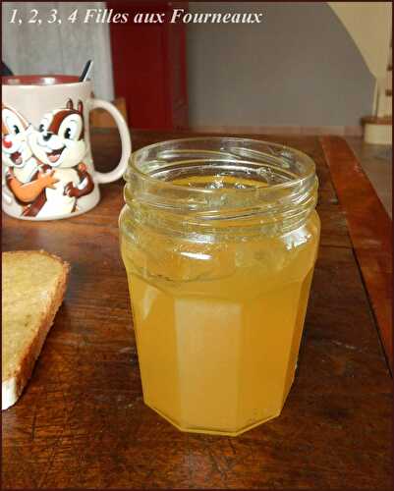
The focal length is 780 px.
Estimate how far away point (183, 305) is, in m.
0.291
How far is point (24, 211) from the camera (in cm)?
50.4
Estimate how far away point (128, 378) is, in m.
0.337
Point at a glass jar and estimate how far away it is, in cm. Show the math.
Pixel: (217, 276)
Edges: (214, 432), (220, 137)
Span in the image = √((220 − 214)² + (432 − 137)²) = 295 px
True span ≈ 11.2 cm
Distance = focal length × true span / span in the image = 780 × 11.2 / 295 = 29.6 cm
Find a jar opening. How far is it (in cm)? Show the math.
Pixel: (222, 178)
Edges: (124, 176), (316, 182)
Span in the image = √((316 − 124)² + (182 − 176)²) = 192 px
True span ≈ 7.9 cm
Distance = focal length × true span / span in the image = 780 × 7.9 / 192 = 32.1 cm
